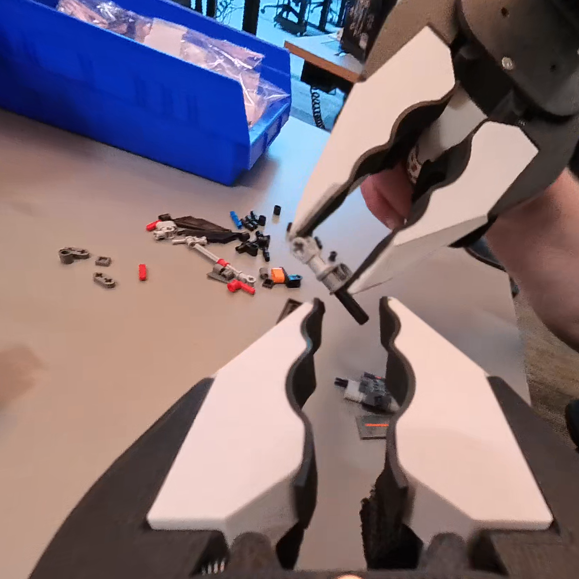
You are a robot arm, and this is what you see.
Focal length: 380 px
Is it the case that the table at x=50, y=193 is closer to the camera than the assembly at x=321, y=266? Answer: No
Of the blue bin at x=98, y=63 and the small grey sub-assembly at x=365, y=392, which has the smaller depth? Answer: The small grey sub-assembly
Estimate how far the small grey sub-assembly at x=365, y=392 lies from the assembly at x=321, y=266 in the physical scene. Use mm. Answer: 137 millimeters
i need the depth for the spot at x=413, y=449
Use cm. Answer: 6.8 centimeters
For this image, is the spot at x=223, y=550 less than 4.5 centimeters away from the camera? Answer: No
